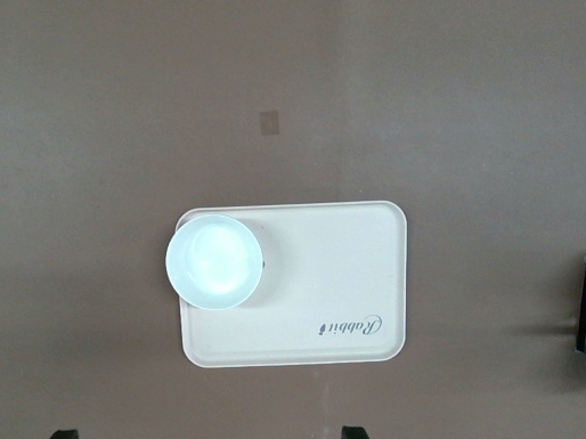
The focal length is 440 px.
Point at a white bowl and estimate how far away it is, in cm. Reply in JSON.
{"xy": [212, 253], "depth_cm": 57.8}
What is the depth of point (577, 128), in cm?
56.6
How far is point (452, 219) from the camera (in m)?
0.59
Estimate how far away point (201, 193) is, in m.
0.58
